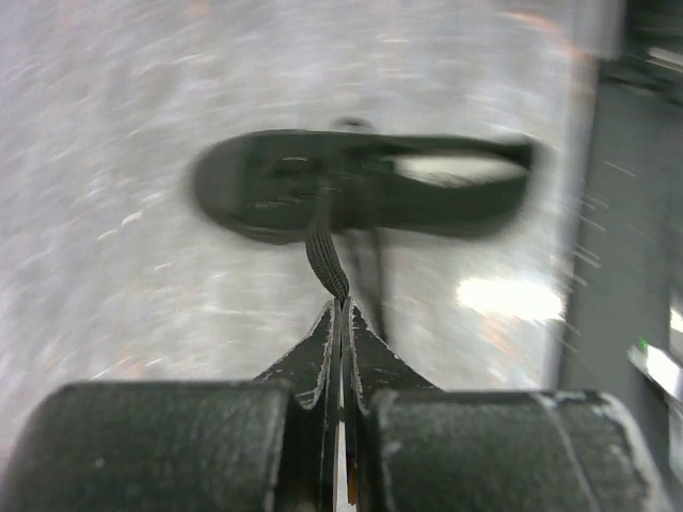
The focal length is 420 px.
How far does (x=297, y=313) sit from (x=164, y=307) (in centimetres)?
11.4

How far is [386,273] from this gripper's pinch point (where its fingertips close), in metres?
0.155

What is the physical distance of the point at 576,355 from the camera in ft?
0.847

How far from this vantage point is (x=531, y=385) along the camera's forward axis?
0.260m

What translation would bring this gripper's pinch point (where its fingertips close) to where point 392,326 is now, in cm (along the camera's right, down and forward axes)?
(3.2, 3.0, 14.1)

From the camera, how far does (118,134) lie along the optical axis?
40.2cm

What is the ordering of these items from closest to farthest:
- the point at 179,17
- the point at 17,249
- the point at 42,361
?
the point at 42,361
the point at 17,249
the point at 179,17

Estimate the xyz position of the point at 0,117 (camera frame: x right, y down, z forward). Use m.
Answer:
(-0.378, -0.152, 0.451)

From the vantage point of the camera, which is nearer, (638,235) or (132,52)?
(638,235)

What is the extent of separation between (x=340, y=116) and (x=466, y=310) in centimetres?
18.8

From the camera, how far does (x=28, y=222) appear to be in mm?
399

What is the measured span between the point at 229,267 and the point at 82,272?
0.145 metres

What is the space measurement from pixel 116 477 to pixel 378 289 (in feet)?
0.895

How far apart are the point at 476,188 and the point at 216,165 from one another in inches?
7.26

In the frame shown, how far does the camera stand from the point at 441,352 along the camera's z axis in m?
0.278

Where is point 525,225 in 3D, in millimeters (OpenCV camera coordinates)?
(123, -22, 288)

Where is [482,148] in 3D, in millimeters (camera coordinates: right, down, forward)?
(82, -66, 254)

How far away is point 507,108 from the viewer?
0.315 meters

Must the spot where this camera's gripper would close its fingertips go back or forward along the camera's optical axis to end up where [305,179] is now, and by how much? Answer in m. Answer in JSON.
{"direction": "forward", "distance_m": 0.131}

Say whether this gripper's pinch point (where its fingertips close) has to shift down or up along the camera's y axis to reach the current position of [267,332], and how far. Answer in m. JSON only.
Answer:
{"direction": "down", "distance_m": 0.037}

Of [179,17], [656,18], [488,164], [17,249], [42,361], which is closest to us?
[488,164]

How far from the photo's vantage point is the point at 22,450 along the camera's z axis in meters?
0.031

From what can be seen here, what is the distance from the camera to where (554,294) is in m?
0.271

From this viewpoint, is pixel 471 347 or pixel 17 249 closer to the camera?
pixel 471 347

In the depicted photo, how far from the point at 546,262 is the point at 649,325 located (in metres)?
0.069

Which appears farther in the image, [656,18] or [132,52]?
[132,52]

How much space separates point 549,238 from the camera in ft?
0.925
